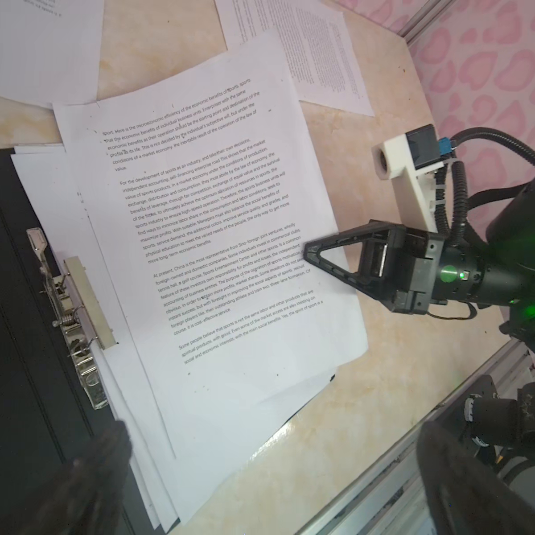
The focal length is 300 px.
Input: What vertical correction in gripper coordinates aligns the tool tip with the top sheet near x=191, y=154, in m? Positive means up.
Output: 0.049
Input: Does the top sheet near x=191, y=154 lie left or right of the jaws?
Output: left
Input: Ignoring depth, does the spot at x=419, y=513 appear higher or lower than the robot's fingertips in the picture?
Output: lower
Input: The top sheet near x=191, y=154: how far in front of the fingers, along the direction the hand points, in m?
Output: 0.240
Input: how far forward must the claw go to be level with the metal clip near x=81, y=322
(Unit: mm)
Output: 120
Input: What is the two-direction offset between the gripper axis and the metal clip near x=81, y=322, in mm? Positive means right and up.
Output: [-137, -45]
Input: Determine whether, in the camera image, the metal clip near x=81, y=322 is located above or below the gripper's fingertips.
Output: above
